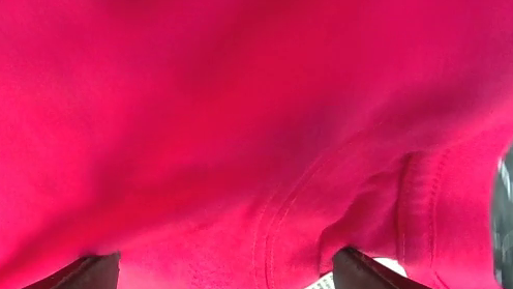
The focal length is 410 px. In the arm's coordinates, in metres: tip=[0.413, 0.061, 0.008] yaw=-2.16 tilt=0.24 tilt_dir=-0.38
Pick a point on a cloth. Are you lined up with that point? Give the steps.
Cloth: at (228, 116)
Where the gripper would land: (223, 254)
Error right in the picture ≈ 0.002 m
Error up in the picture ≈ 0.055 m
Picture right, in the arm's axes = (cos(yaw), sin(yaw)) = (cos(-2.16), sin(-2.16)) = (-0.556, -0.831)
Picture up, in the arm's axes = (-sin(yaw), cos(yaw)) = (0.831, -0.556)
Move = error right × picture right + error up × picture up = 0.002 × (-0.556, -0.831) + 0.055 × (0.831, -0.556) = (0.045, -0.032) m
Goal = tip + move = (0.413, 0.061) + (0.045, -0.032) = (0.458, 0.029) m
Distance to move = √(0.045² + (-0.032)²) = 0.055 m
Lined up (within 0.02 m)? 0.055 ≥ 0.02, so no
